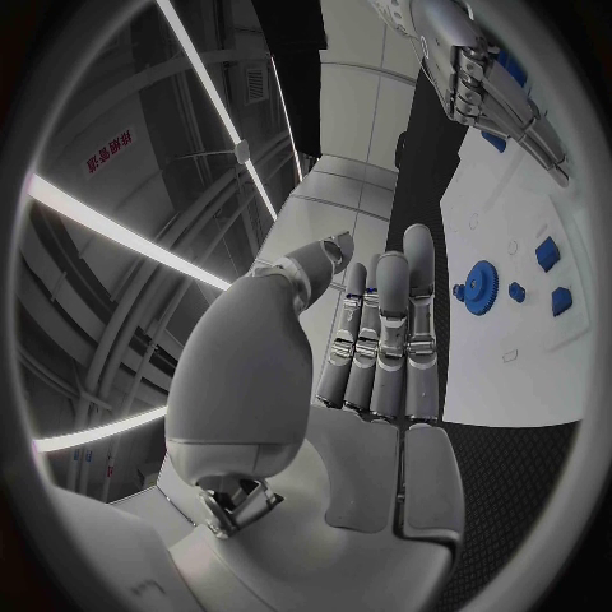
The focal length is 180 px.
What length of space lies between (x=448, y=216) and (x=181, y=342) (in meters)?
2.899

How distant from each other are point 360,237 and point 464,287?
5.137 feet

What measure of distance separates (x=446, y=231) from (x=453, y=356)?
21.7 cm

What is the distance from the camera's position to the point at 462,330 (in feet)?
0.663

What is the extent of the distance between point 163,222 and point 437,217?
9.132 ft

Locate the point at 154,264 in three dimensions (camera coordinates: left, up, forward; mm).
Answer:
(1747, 378, 1469)

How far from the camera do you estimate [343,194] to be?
1918 mm

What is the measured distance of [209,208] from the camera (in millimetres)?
1968

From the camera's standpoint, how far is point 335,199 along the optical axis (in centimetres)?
189.7

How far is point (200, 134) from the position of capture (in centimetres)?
191.7

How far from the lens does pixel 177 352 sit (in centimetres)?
204.4

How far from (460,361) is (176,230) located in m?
2.384

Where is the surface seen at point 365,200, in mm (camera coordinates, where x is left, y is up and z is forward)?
(-664, 1004, 1848)

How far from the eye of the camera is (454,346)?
0.702 ft

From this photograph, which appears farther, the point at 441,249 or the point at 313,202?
the point at 313,202

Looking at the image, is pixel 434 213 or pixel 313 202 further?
pixel 313 202

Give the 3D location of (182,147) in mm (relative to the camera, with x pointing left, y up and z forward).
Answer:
(2036, 2052, 1883)

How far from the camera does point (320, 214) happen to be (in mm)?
1819

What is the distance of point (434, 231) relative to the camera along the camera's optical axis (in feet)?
1.182

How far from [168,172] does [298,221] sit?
206.3 centimetres
